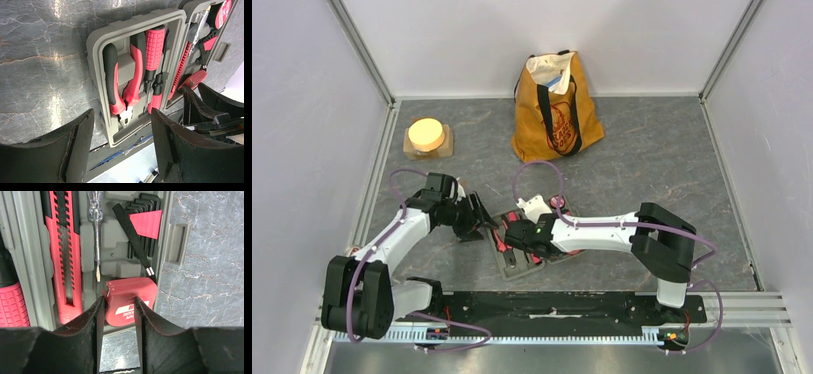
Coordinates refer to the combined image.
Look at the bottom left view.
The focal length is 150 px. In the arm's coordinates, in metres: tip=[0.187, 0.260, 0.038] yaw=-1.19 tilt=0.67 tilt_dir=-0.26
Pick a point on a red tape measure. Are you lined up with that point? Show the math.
Red tape measure: pixel (129, 290)
Spot straight below the gripper: (119, 300)
Offset right in the image: about 0.008 m
Offset up in the image: about 0.013 m
Image right, in the arm's axes = (cos(yaw), sin(yaw)) = (cos(-1.19), sin(-1.19)) = (0.372, -0.928)
Image up, in the arm's axes = (-sin(yaw), cos(yaw)) = (0.928, 0.372)
Move = offset right * image right + offset up * image up = 0.008 * (0.372, -0.928) + 0.013 * (0.928, 0.372) = (0.015, -0.003) m
Goal = tip + move = (0.187, 0.260) + (0.015, -0.003) = (0.202, 0.257) m
Distance to move = sqrt(0.015^2 + (-0.003)^2) = 0.015 m
Lined up (within 0.02 m)? 0.015 < 0.02, so yes
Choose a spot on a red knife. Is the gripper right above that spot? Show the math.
Red knife: pixel (63, 248)
Spot straight below the gripper: (119, 300)
Offset right in the image: about -0.045 m
Offset up in the image: about 0.052 m
Image right, in the arm's axes = (cos(yaw), sin(yaw)) = (cos(-1.19), sin(-1.19)) = (0.372, -0.928)
Image up, in the arm's axes = (-sin(yaw), cos(yaw)) = (0.928, 0.372)
Move = offset right * image right + offset up * image up = -0.045 * (0.372, -0.928) + 0.052 * (0.928, 0.372) = (0.032, 0.061) m
Goal = tip + move = (0.187, 0.260) + (0.032, 0.061) = (0.219, 0.321) m
Distance to move = sqrt(0.032^2 + 0.061^2) = 0.069 m
Lined up (within 0.02 m)? 0.069 >= 0.02, so no
